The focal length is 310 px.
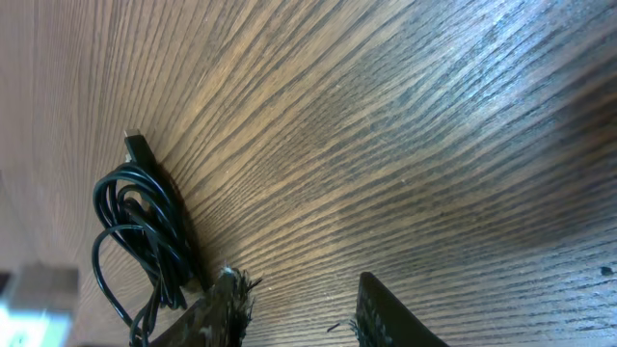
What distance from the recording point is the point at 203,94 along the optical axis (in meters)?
0.171

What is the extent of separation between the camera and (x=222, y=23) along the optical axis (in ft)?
0.483

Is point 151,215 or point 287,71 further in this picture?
point 151,215

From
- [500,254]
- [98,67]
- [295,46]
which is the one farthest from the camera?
[98,67]

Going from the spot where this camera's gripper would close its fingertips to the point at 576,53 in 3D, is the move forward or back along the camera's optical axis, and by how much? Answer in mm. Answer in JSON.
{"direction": "back", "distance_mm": 19}

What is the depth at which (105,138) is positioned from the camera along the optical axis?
10.91 inches

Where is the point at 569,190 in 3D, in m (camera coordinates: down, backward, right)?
(0.005, -0.084, 0.071)

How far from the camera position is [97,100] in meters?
0.265

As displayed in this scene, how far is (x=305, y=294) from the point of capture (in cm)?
16.5

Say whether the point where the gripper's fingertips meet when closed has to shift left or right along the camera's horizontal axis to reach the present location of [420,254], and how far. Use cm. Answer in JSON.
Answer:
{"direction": "right", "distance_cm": 4.3}

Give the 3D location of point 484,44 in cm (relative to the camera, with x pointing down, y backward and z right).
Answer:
(-3.5, -8.7, 5.0)

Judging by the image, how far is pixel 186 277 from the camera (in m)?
0.225

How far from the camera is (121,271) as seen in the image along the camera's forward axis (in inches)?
14.14

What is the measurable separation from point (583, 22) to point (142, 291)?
1.279 ft

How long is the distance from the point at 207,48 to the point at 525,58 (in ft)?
0.447

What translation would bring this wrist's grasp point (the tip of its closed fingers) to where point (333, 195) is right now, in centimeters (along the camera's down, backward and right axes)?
(-2.5, -4.0, 1.2)

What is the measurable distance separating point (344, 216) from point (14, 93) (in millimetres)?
556

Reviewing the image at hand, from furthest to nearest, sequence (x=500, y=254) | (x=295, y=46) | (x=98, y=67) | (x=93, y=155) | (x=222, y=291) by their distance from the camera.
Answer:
(x=93, y=155) > (x=98, y=67) > (x=295, y=46) > (x=500, y=254) > (x=222, y=291)

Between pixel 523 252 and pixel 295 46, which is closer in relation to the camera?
pixel 523 252

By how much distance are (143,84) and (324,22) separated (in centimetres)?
15.0

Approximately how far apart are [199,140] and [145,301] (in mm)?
244

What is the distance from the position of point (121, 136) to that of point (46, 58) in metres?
0.157

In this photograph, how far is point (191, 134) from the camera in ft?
0.621

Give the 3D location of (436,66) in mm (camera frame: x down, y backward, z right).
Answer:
(-33, -96, 40)

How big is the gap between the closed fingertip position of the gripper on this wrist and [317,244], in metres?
0.054

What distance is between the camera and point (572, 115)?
79 millimetres

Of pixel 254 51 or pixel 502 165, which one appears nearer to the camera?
pixel 502 165
